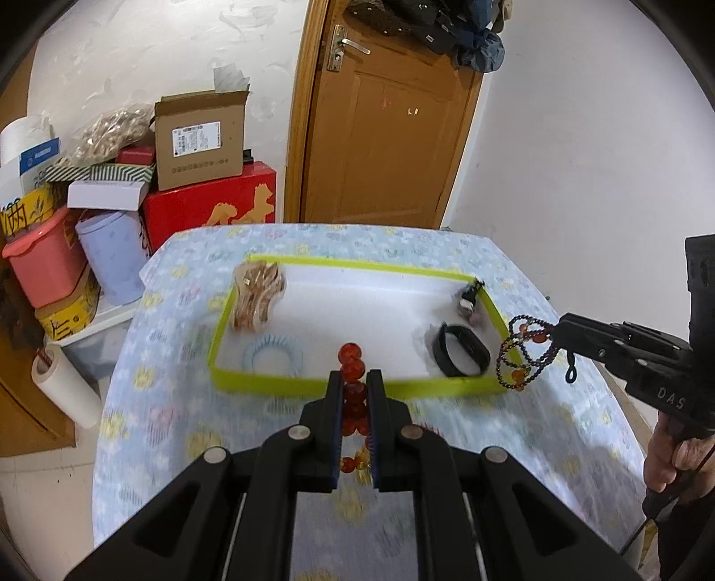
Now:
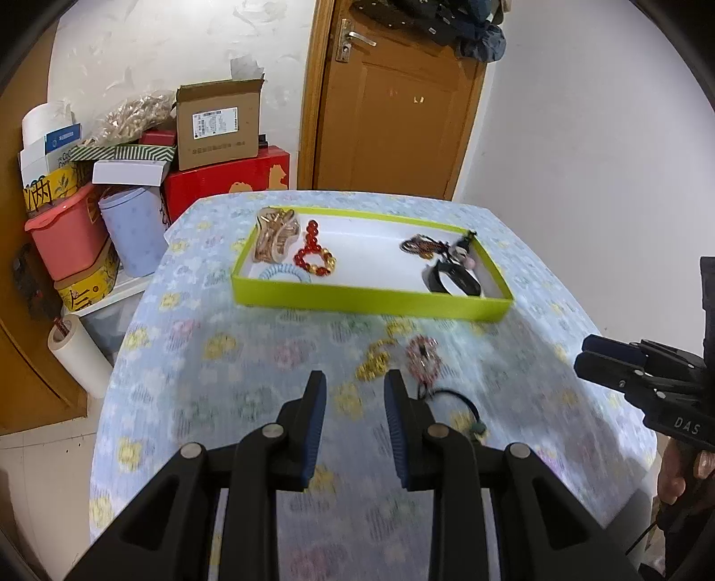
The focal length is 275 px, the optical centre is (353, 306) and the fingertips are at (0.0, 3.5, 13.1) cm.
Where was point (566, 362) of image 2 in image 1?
[571, 425]
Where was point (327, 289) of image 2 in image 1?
[318, 381]
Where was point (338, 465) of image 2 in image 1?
[341, 570]
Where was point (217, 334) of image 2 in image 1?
[200, 428]
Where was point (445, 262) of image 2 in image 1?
[451, 324]
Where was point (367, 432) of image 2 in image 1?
[369, 538]
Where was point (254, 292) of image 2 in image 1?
[235, 379]
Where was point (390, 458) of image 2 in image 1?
[393, 560]
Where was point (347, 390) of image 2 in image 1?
[347, 496]
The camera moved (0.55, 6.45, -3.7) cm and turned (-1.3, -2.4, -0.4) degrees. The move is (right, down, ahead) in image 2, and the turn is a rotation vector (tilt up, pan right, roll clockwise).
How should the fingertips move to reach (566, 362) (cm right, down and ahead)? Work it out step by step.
Same point in image 1: (571, 425)
Lens distortion: too large to triangulate
Depth ≈ 23.9 cm
Right of the camera ≈ 24.3 cm
Down from the camera ≈ 6.4 cm
From the fingertips = (right, down, depth) - fingertips = (24.3, 6.4, 23.9) - (0.0, 3.5, 13.1) = (24.3, 2.9, 10.8) cm
Between the fingers? no
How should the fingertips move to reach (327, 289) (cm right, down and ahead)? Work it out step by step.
Same point in image 1: (318, 381)
Lens distortion: small
Without the rotation = (318, 381) rotated by (1.3, 2.4, 0.4) degrees = (329, 374)
Shift in y = 374 - 289 = 85 px
Pixels from centre = 374 - 306 = 68 px
Depth = (focal length · move down - pixels from centre · move ahead) / shift = (275 · 6.45 - 68 · (-3.7)) / 85 = (1773.75 - (-251.6)) / 85 = 2025.35 / 85 = 23.8 cm
Right of the camera = (x - centre x) · depth / focal length = (327 - 353) · 23.8 / 275 = -2.3 cm
Down from the camera = (y - centre y) · depth / focal length = (289 - 306) · 23.8 / 275 = -1.5 cm
From the fingertips = (right, down, depth) - fingertips = (-2.3, -1.5, 23.8) - (0.0, 3.5, 13.1) = (-2.3, -5.0, 10.7) cm
Between the fingers? no
